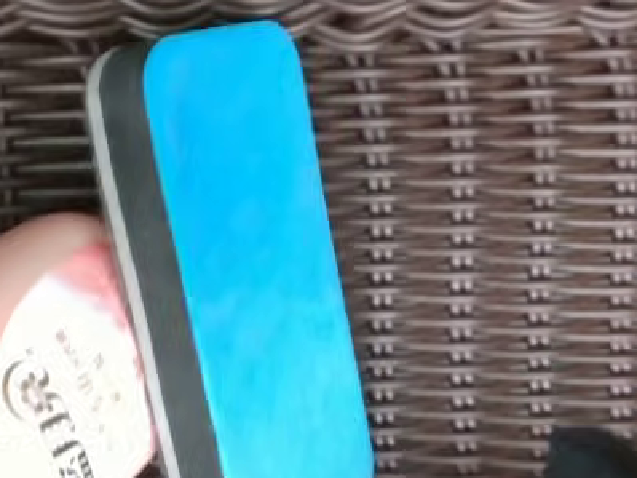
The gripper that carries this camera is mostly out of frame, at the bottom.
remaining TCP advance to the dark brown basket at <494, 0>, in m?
0.120 metres.

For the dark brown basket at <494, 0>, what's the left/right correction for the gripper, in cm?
6.2 centimetres to the right.

